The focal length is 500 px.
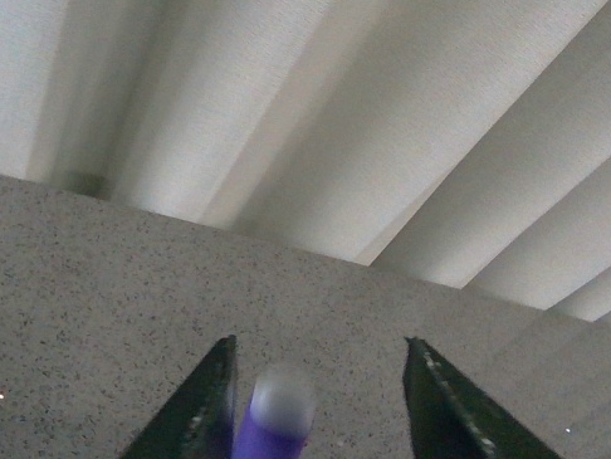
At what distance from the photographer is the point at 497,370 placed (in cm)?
47.9

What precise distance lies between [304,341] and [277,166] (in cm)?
14.2

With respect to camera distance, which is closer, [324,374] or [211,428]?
[211,428]

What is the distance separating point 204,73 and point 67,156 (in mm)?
117

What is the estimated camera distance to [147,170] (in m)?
0.371

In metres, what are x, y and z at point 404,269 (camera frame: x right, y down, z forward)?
(0.104, 0.043, 0.540)

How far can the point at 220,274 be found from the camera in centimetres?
36.1

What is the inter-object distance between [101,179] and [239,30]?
0.563ft

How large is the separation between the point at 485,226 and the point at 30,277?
1.356ft

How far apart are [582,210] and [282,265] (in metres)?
0.352

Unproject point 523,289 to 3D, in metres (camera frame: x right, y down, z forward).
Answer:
(0.265, 0.074, 0.624)

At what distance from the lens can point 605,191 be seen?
545mm

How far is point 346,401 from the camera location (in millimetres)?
334

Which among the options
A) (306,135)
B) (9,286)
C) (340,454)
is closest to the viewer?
(9,286)

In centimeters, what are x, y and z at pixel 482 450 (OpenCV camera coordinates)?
(2.5, 3.2, 7.1)

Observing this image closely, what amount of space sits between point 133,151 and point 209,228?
8.2cm

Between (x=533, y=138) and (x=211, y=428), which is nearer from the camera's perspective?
(x=211, y=428)

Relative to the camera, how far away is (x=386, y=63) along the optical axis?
0.378 meters

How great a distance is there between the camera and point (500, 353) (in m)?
0.505

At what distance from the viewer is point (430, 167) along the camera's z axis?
40.9cm

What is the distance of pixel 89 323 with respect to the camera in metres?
0.268

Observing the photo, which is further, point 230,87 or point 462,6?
point 462,6

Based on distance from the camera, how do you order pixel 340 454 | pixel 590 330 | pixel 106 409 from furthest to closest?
pixel 590 330, pixel 340 454, pixel 106 409
